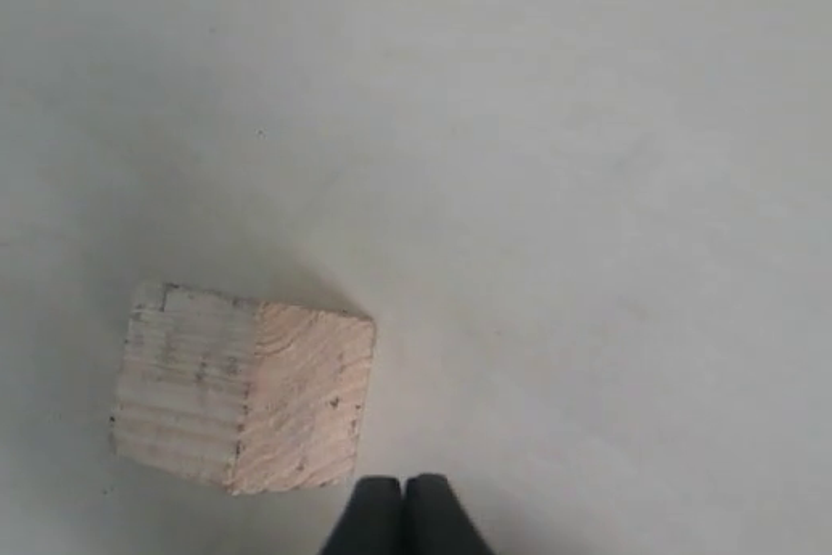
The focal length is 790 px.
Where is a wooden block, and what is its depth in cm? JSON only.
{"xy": [240, 393], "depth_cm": 20.0}
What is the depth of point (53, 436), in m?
0.33
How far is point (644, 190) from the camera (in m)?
0.20
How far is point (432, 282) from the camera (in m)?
0.23
